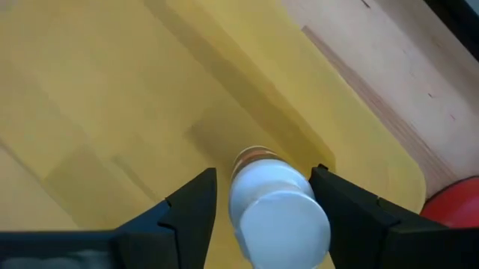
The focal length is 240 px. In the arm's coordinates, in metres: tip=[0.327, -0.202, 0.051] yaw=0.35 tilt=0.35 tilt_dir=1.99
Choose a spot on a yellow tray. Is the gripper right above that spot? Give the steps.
Yellow tray: pixel (152, 84)
Going straight down, the gripper lands at: (268, 176)
Error right in the picture ~ -0.075 m
Error up in the picture ~ 0.052 m
Picture right, in the arm's axes = (cos(yaw), sin(yaw)) = (cos(0.35), sin(0.35)) = (0.939, 0.343)
Picture up, in the arm's axes = (-sin(yaw), cos(yaw)) = (-0.343, 0.939)
Move = error right * picture right + error up * picture up = -0.075 * (0.939, 0.343) + 0.052 * (-0.343, 0.939) = (-0.088, 0.023) m
Target = tip + move = (0.327, -0.202) + (-0.088, 0.023) = (0.239, -0.179) m
Length of the move = sqrt((-0.088)**2 + 0.023**2) = 0.091 m
Lined up (within 0.02 m)? 0.091 >= 0.02, so no
